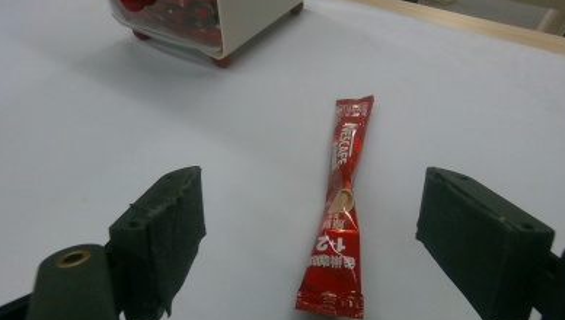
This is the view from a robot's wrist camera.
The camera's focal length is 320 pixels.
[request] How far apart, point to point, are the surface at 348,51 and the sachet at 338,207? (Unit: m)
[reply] 0.183 meters
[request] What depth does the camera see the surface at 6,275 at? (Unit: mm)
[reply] 146 millimeters
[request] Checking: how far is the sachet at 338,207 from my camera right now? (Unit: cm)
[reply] 15.1 centimeters
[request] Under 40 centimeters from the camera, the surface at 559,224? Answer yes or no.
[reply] Yes
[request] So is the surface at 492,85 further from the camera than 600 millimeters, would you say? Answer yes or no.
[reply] No
